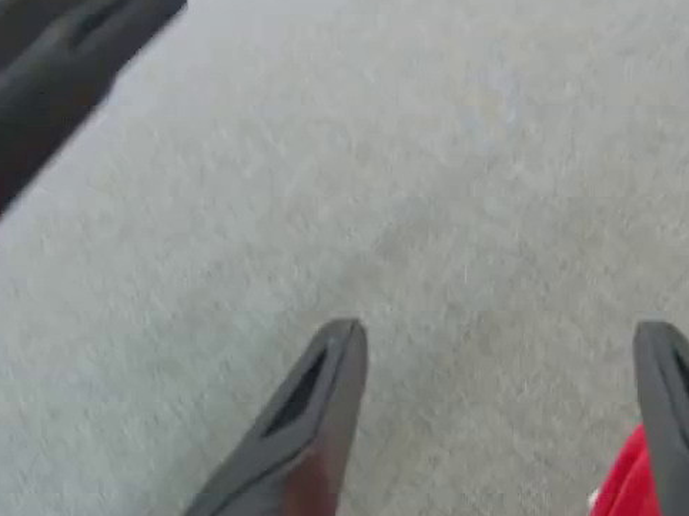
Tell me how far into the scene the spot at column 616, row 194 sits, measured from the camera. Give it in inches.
9.9
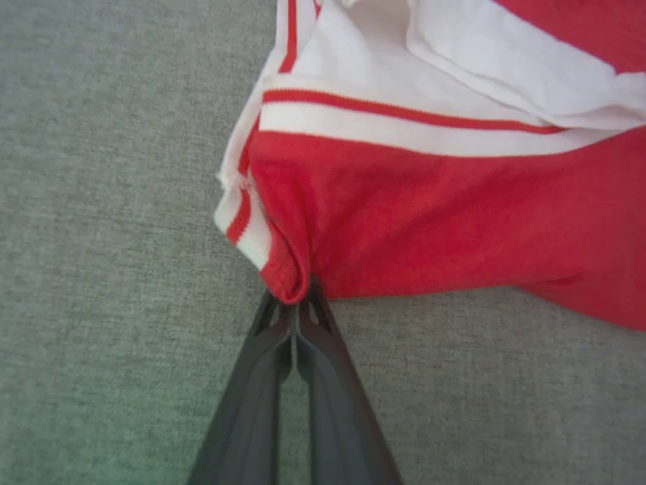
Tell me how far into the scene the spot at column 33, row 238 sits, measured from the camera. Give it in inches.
3.6
